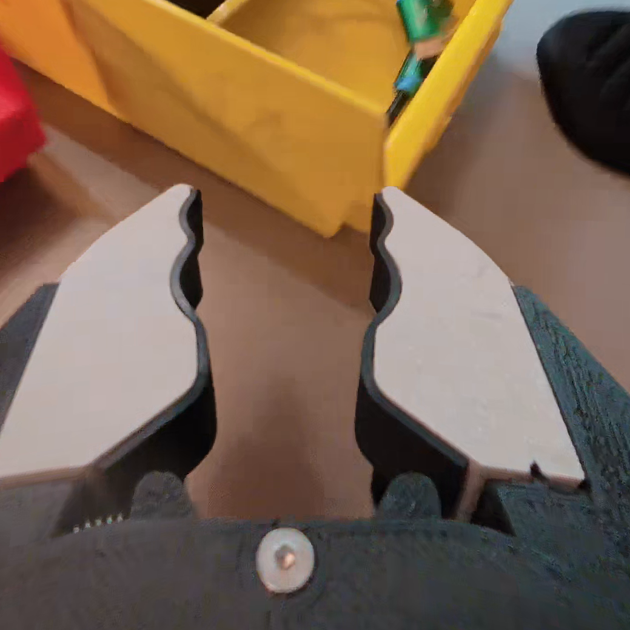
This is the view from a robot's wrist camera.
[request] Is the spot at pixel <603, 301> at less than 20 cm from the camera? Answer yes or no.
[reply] no
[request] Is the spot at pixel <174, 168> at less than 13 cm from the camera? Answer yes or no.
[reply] no
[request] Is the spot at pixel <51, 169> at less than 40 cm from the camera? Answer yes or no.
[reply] yes
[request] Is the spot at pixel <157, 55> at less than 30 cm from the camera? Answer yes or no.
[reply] yes
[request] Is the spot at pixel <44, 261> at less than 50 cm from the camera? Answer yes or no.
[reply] yes
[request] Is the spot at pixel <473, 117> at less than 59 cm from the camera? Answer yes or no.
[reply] yes
